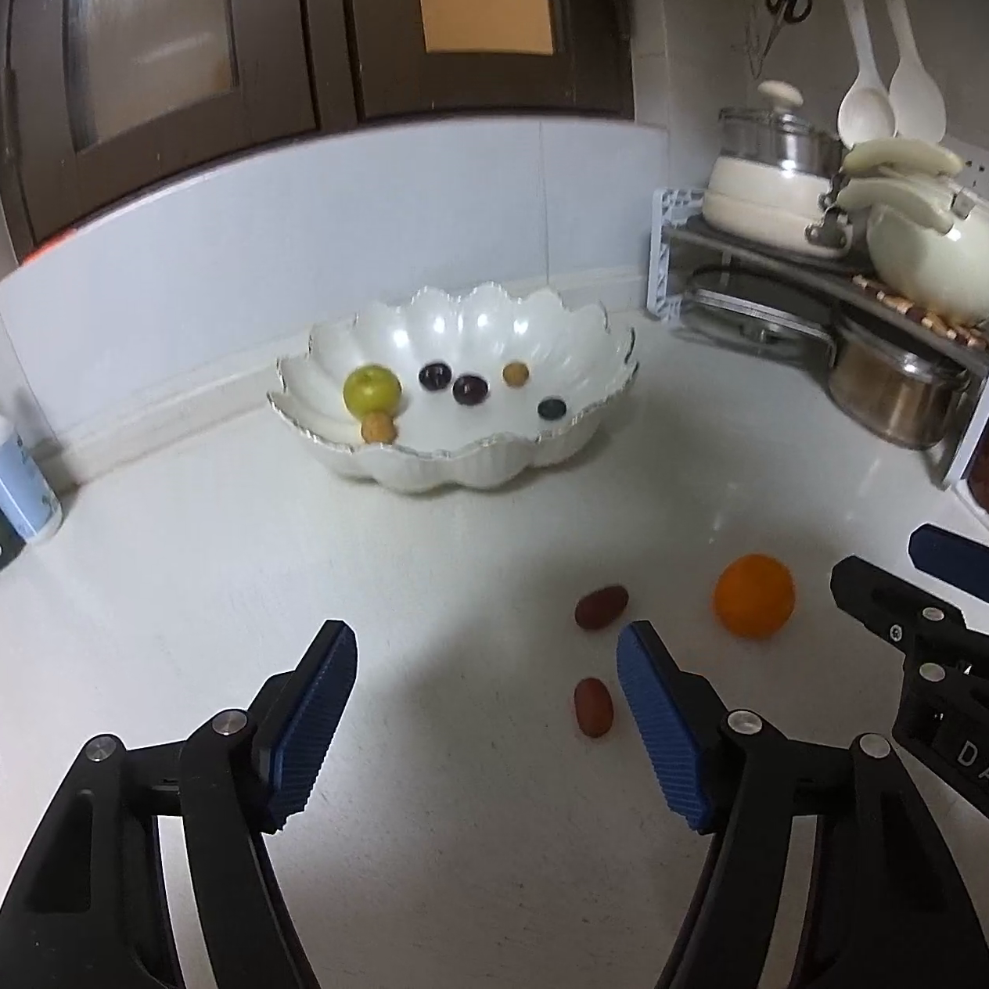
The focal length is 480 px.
> Would a 9 centimeters slot accommodate the green fruit at (372,390) widthwise? True or false?
true
> what depth is the white scalloped bowl at
Report lengths in centimeters.
40
> what is distance of the dark round fruit at (436,375) to the camera
Report lengths in centimeters.
41
